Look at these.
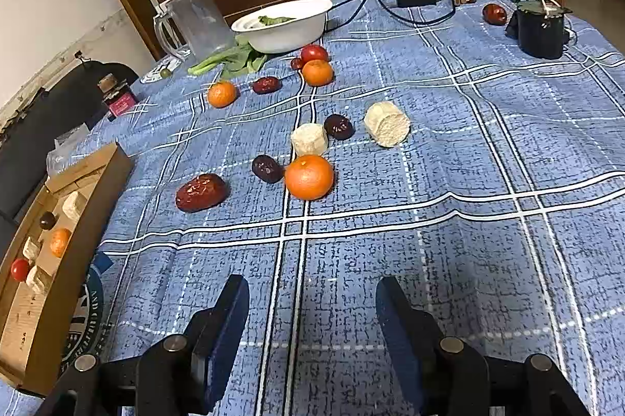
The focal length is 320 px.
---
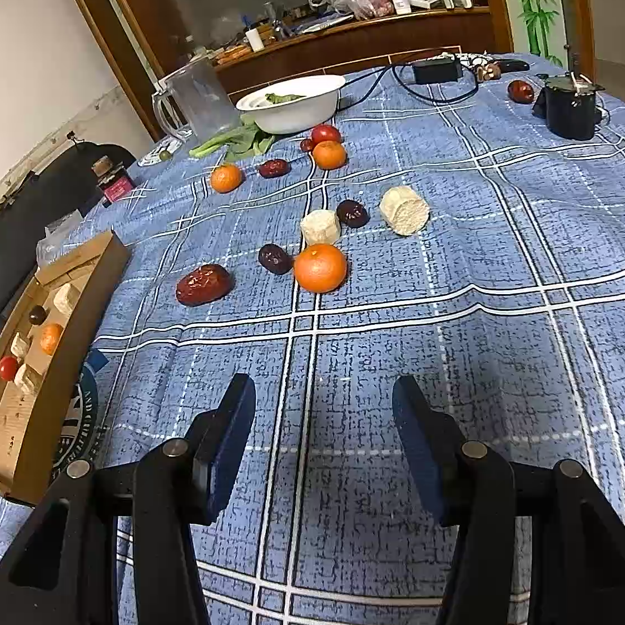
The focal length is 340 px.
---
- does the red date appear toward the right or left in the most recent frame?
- Left.
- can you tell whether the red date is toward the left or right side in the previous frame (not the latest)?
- Left.
